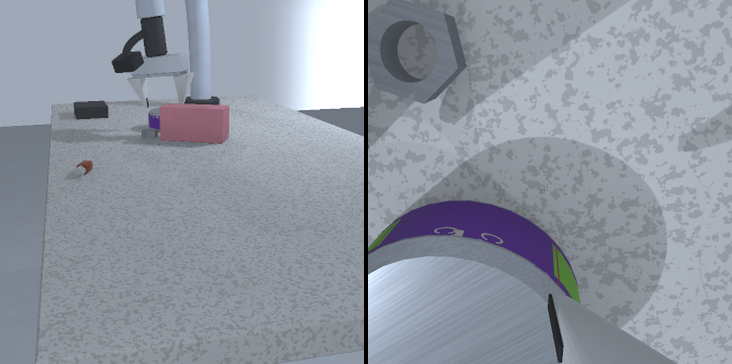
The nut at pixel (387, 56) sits 10.3 centimeters from the camera.
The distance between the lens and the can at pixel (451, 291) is 10.0 centimeters.
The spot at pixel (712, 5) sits 11.1 centimeters from the camera.
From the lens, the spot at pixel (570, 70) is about 11.5 centimeters away.
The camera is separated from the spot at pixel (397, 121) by 11.8 centimeters.
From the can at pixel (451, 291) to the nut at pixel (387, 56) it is 7.2 centimeters.
